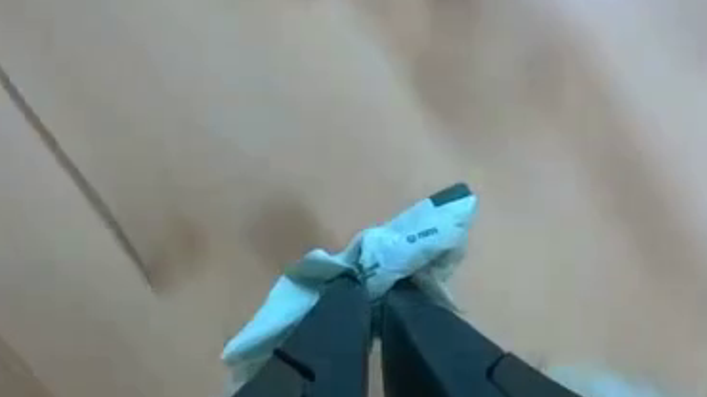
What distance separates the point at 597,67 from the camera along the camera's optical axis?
0.199 m

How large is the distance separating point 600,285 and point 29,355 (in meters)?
0.156

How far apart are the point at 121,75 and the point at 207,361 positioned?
7.4 centimetres

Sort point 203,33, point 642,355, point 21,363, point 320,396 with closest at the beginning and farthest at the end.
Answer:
point 320,396, point 21,363, point 203,33, point 642,355

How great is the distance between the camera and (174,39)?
159 millimetres

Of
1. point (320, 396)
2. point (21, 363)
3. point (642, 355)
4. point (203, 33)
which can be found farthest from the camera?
point (642, 355)

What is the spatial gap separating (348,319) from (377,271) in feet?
0.072

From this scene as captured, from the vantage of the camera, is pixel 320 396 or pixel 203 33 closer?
pixel 320 396

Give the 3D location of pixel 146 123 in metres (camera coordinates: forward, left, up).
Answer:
(0.154, 0.052, 0.019)

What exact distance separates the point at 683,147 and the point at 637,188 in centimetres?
2.4

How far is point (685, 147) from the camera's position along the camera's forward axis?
20.4 centimetres

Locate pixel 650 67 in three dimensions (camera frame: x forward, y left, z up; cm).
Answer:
(20.5, -9.6, 4.2)

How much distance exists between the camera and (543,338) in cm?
17.9

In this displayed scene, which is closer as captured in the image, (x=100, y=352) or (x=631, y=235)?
(x=100, y=352)

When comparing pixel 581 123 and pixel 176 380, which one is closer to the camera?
pixel 176 380

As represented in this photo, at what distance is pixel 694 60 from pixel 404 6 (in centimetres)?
10.4

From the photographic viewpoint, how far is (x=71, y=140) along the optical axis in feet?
0.486

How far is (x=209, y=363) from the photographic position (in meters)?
0.150

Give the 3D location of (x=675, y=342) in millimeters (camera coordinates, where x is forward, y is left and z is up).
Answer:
(192, -98, -44)

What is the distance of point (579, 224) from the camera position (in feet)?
0.618

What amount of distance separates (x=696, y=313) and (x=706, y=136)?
0.190 ft

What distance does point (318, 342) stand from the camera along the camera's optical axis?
7.7 centimetres

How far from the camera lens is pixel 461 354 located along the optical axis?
0.076 meters
